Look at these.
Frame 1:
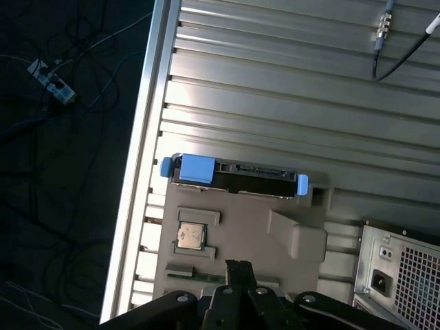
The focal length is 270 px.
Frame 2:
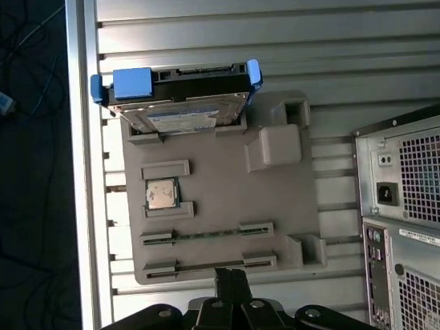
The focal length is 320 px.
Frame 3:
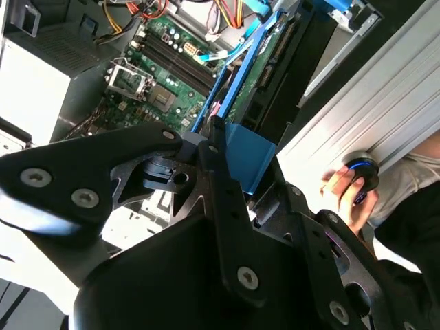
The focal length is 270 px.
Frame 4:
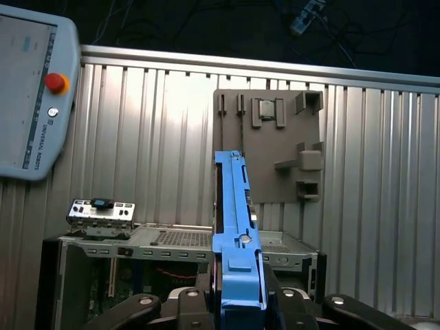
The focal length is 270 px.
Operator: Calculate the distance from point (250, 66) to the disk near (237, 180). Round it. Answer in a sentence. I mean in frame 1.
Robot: The distance is about 9 inches.
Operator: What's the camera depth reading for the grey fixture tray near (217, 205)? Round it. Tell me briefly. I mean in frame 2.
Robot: Depth: 14 inches.
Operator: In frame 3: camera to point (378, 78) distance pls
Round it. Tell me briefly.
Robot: Approximately 17 inches.
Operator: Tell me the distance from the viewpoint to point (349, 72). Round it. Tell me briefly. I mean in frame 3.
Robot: 11 inches or so.
